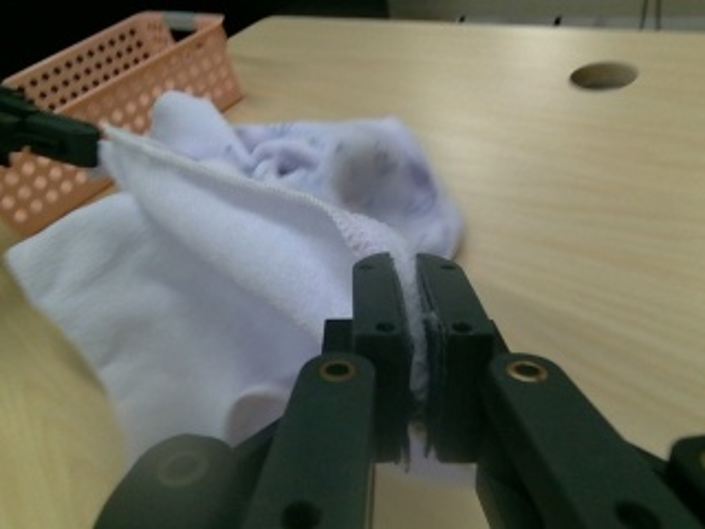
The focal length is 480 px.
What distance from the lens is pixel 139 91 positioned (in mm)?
461

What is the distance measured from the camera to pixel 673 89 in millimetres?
345

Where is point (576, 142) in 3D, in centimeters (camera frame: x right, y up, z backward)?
(15.6, 8.5, -33.0)

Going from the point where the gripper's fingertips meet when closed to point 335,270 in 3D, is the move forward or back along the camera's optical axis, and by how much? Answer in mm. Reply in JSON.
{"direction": "forward", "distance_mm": 38}

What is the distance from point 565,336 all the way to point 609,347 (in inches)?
0.76

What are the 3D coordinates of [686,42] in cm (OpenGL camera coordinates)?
(27.3, 18.1, -38.3)

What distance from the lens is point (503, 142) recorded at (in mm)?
353

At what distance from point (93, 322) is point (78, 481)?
0.080 metres

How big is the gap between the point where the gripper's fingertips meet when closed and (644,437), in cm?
14.5

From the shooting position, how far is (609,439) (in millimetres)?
55

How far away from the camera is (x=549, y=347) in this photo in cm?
22.7

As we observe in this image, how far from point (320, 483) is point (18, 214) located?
48.4 centimetres

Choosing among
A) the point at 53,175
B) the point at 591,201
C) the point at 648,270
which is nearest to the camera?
the point at 648,270

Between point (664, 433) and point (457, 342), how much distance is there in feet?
0.537

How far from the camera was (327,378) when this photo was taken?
68 mm

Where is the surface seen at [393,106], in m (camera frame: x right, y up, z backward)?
(0.037, 0.144, -0.436)

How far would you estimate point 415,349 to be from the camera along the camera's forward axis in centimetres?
8.7

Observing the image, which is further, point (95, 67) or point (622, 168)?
point (95, 67)

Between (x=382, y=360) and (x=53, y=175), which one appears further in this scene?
(x=53, y=175)

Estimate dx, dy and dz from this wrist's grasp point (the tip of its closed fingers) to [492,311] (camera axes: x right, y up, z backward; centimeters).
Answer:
(6.3, -1.8, -13.8)

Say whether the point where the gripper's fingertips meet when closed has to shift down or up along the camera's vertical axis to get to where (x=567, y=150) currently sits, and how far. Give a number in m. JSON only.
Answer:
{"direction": "up", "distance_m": 0.085}

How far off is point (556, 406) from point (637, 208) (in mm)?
259

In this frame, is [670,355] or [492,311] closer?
[670,355]

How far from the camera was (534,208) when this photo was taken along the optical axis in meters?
0.296

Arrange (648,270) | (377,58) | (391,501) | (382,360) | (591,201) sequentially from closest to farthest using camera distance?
(382,360), (391,501), (648,270), (591,201), (377,58)

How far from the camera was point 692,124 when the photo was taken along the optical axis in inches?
12.26

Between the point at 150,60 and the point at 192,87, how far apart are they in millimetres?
49
